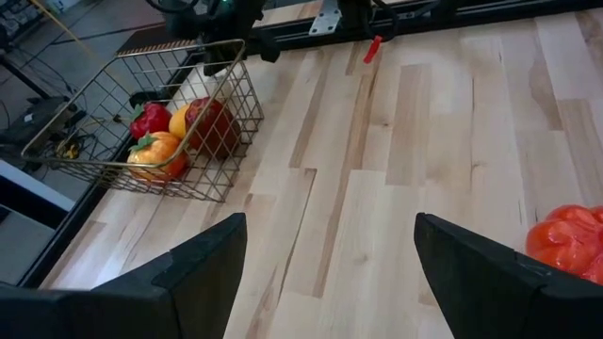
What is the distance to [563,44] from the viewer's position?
390 mm

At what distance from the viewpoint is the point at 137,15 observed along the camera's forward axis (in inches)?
153.67

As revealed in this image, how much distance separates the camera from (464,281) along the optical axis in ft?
0.257

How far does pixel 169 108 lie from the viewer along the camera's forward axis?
592mm

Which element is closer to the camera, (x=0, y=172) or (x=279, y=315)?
(x=279, y=315)

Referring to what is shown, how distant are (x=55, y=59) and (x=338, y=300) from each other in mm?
5042

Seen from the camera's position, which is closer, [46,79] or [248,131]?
[248,131]

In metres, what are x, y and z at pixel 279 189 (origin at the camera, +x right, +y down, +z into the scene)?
(-0.032, 0.022, 0.392)

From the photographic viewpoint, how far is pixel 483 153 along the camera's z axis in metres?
0.333

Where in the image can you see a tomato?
(570, 239)

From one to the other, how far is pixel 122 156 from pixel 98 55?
3842mm

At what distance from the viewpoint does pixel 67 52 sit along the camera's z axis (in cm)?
388.4

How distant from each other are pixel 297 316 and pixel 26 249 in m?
2.267

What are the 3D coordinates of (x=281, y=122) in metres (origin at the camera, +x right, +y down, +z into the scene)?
(-0.035, -0.076, 0.469)

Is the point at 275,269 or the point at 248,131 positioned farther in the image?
the point at 248,131

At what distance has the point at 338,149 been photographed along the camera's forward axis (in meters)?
0.402

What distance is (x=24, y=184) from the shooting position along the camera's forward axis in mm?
1377

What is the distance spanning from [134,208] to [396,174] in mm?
381
